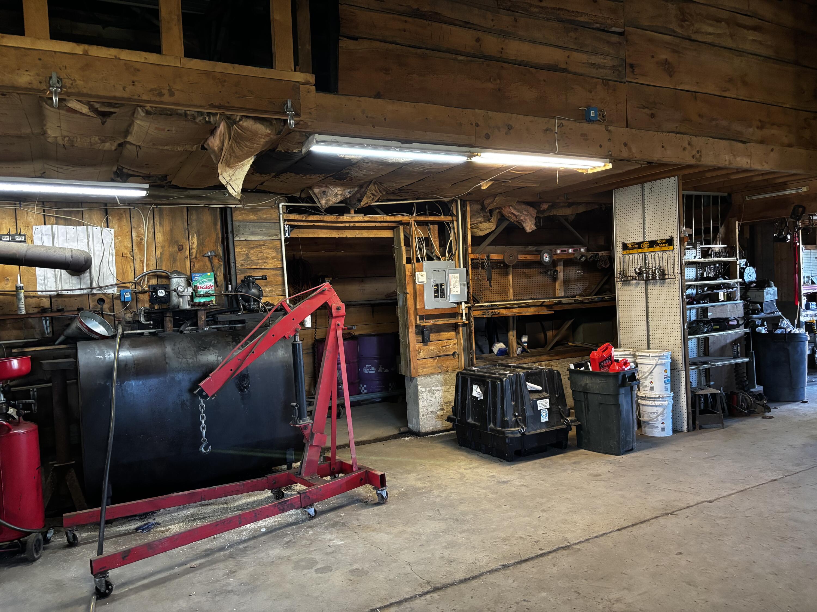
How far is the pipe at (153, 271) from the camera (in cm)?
474.9
